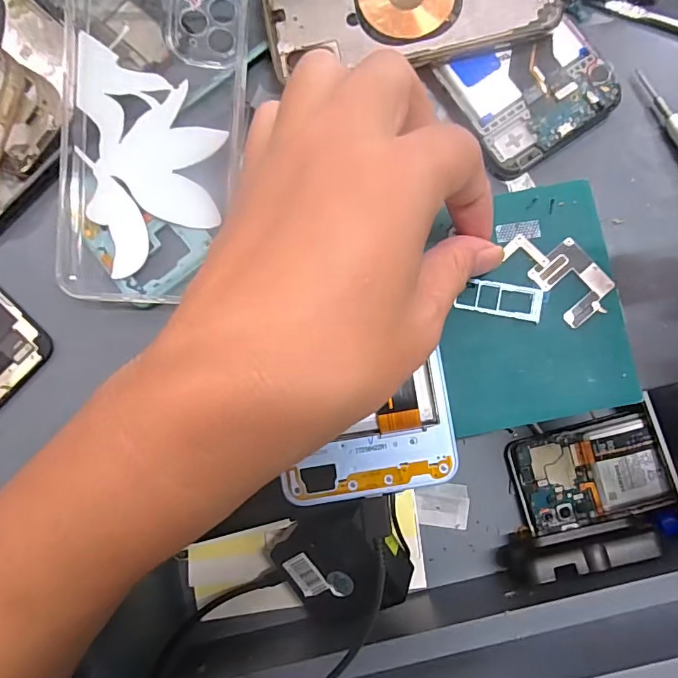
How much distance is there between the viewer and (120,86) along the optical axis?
24.9cm

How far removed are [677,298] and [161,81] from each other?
27.4 centimetres

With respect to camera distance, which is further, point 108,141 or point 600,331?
point 108,141

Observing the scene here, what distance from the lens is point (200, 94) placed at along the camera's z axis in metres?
0.256

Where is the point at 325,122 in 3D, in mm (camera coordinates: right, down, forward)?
(-3, -67, 154)

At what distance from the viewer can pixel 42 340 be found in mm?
250

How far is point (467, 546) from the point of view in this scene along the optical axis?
0.362 m

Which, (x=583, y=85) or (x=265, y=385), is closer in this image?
(x=265, y=385)

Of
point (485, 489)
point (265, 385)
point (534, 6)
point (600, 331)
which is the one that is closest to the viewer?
point (265, 385)

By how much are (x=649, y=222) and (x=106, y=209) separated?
0.879 ft

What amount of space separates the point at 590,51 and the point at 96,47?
238 millimetres

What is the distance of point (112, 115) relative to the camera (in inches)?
9.77

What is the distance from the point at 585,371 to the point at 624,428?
0.608 feet

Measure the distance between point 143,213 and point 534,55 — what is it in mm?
208

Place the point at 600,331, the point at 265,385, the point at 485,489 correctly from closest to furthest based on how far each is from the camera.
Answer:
1. the point at 265,385
2. the point at 600,331
3. the point at 485,489

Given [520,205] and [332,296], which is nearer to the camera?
[332,296]

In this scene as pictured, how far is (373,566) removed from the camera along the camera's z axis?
313mm

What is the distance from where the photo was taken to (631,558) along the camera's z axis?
30.0cm

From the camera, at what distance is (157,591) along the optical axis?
0.362 metres

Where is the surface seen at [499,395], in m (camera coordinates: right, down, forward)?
(0.073, 0.026, 0.205)

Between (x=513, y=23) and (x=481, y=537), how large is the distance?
1.112 feet

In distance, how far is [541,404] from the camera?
8.05 inches

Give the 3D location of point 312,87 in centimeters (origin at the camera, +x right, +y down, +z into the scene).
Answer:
(-0.8, -8.3, 16.6)
